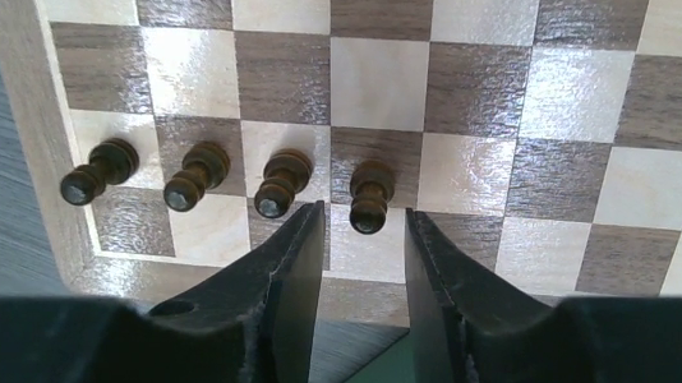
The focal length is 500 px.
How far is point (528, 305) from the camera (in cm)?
7.7
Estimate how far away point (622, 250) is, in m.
0.176
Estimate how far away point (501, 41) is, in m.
0.150
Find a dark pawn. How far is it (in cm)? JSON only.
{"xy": [115, 158], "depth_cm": 17.0}
